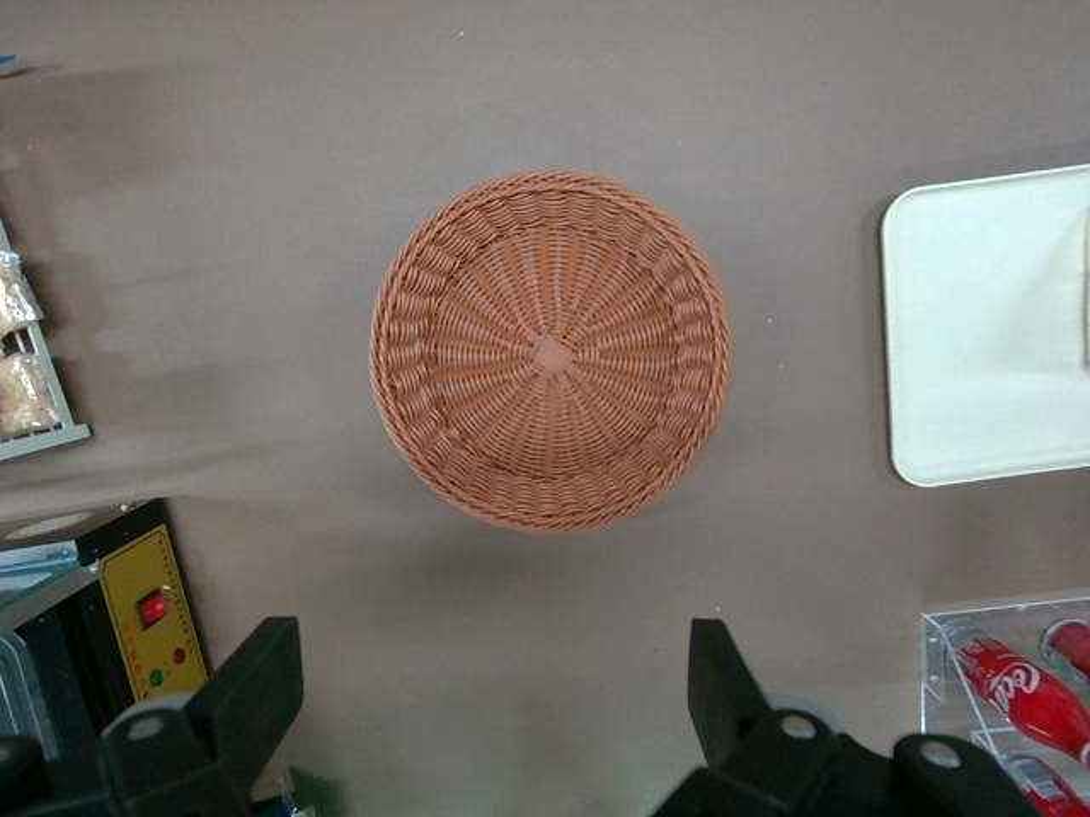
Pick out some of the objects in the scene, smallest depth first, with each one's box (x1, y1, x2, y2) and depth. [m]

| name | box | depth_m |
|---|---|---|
| black and yellow machine | [0, 499, 208, 757] | 0.504 |
| red soda bottle | [942, 618, 1090, 766] | 0.517 |
| clear plastic snack package | [0, 250, 43, 337] | 0.550 |
| clear plastic snack package | [0, 352, 61, 437] | 0.562 |
| gray rack | [0, 223, 90, 461] | 0.565 |
| round wicker basket | [371, 172, 732, 533] | 0.575 |
| white plastic tray | [882, 165, 1090, 487] | 0.576 |
| clear plastic container | [921, 597, 1090, 798] | 0.642 |

